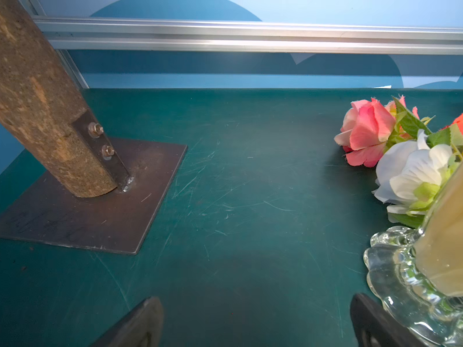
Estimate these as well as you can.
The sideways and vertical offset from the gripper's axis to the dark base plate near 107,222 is 139 millimeters to the left and 23 millimeters down.
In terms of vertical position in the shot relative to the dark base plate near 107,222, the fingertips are further down.
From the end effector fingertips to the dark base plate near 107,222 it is 165 millimeters.
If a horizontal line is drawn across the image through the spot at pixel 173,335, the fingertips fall above it.
